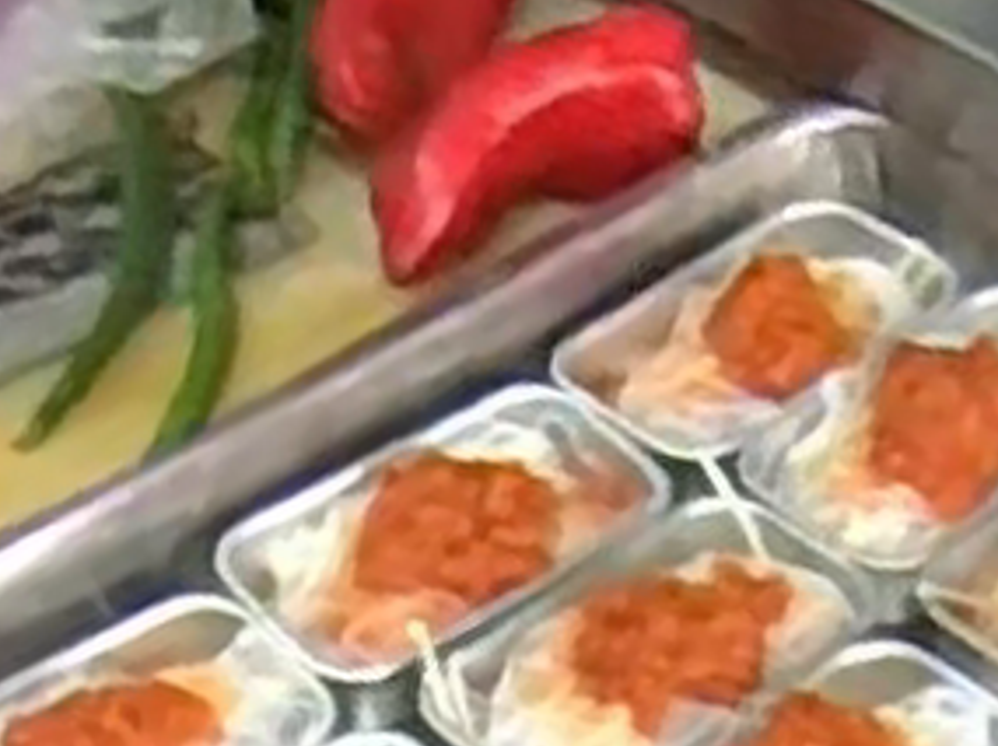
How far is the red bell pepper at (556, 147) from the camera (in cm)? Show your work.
Edge pixels: (370, 205), (696, 55)
Physical size ≈ 11.3 cm
Size in pixels = sqrt((696 - 370)^2 + (205 - 55)^2) = 359 px
Focal length ≈ 2640 px
Depth = focal length * physical size / size in pixels = 2640 * 11.3 / 359 = 83.1 cm
